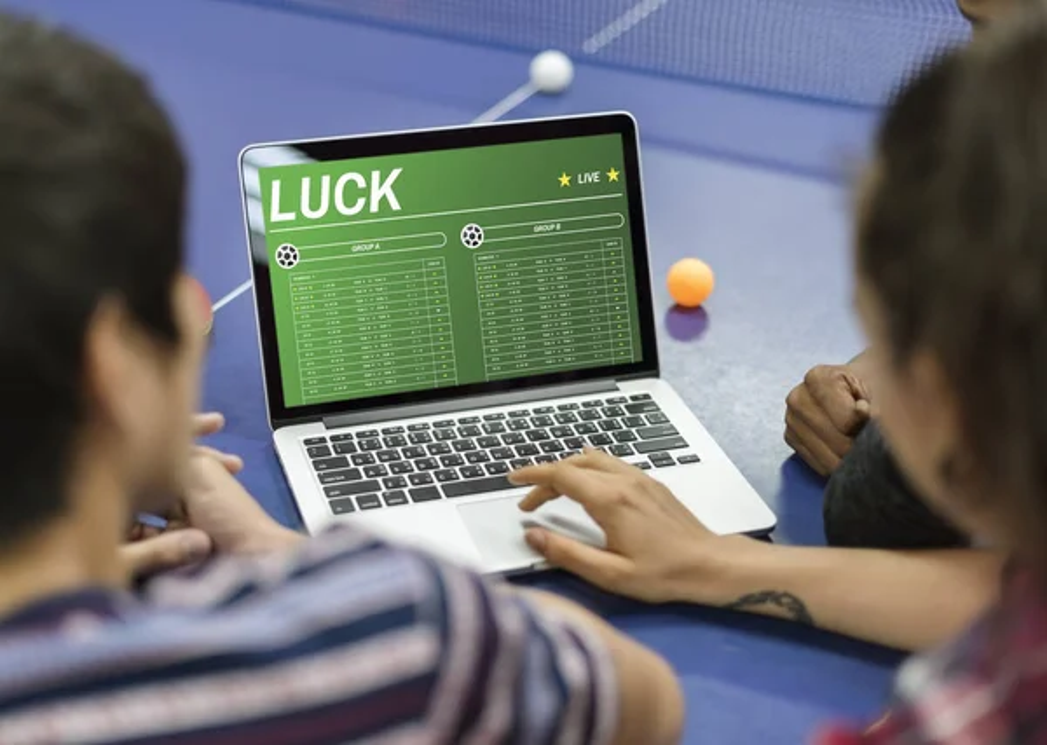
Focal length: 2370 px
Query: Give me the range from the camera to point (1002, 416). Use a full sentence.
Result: The depth at point (1002, 416) is 1.16 m.
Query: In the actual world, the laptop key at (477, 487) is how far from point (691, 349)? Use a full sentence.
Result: The distance of the laptop key at (477, 487) from point (691, 349) is about 0.30 m.
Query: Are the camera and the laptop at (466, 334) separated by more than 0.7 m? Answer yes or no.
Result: Yes
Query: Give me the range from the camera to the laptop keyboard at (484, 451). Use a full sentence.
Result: The laptop keyboard at (484, 451) has a depth from the camera of 1.72 m.
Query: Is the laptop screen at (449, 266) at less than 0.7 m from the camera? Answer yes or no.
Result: No
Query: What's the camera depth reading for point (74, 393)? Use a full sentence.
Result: Point (74, 393) appears at a camera distance of 1.15 m.
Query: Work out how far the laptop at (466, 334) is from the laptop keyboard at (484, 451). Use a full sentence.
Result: distance from the laptop at (466, 334) to the laptop keyboard at (484, 451) is roughly 0.10 m
